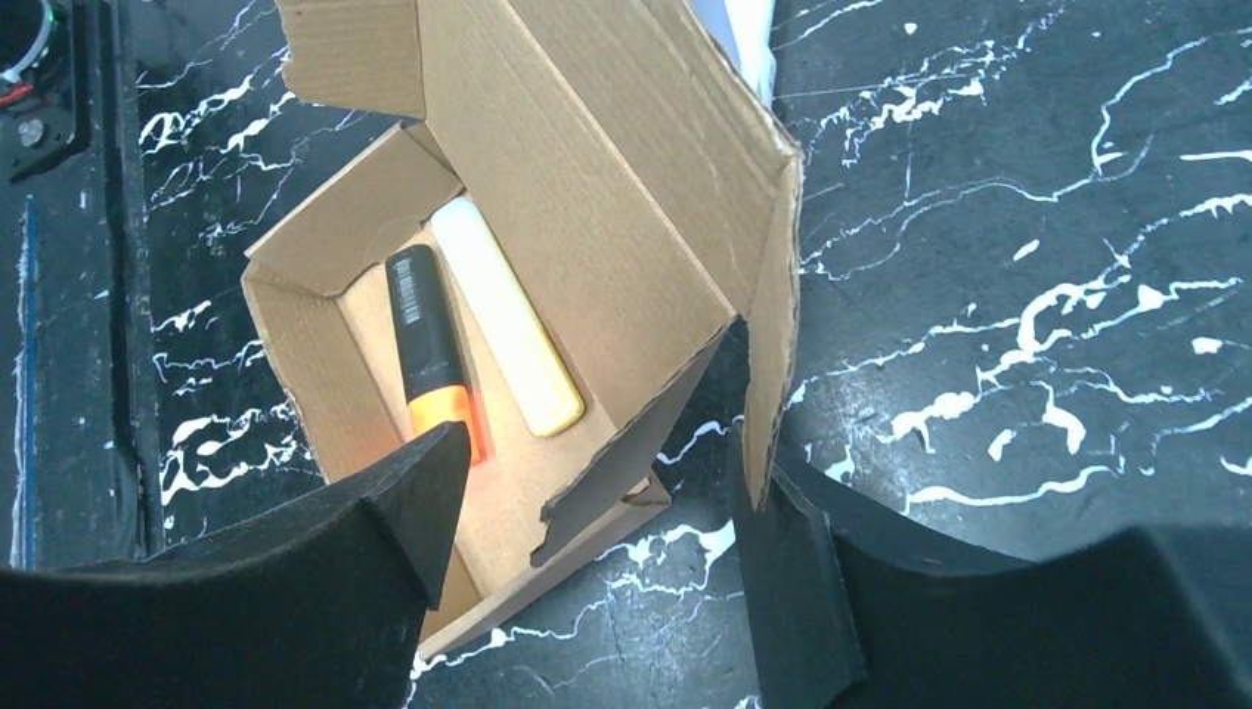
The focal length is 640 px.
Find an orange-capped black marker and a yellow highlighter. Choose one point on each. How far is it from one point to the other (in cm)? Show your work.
Orange-capped black marker: at (436, 392), depth ≈ 26.7 cm
Yellow highlighter: at (527, 361), depth ≈ 25.7 cm
Offset in the image plane ≈ 4.2 cm
Depth offset = 26.7 - 25.7 = 1.0 cm
Total distance = sqrt(offset in the image plane^2 + depth offset^2) = sqrt(4.2^2 + 1.0^2) = 4.3 cm
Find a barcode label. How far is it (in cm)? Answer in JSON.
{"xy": [411, 306], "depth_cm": 28.0}
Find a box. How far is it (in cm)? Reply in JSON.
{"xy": [606, 139], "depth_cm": 14.3}
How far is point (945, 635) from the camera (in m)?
0.052
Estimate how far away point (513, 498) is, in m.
0.263
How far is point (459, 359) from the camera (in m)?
0.277
